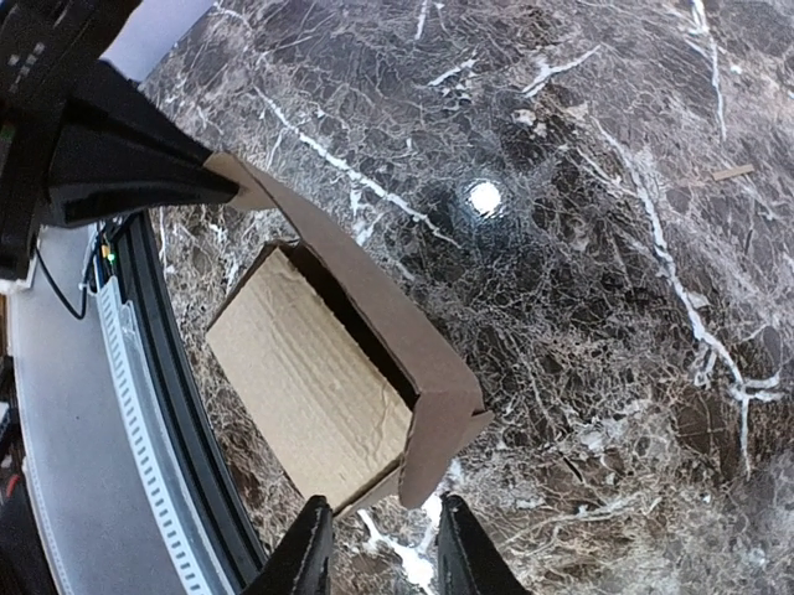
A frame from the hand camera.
Operator: is the plain brown paper box seen at (x=437, y=384) more right than the gripper fingers
True or false?
Robot: True.
Operator: How much reach is still needed along the approach axis to get level with the plain brown paper box seen at (x=437, y=384), in cm?
Robot: Around 5.7 cm to go.
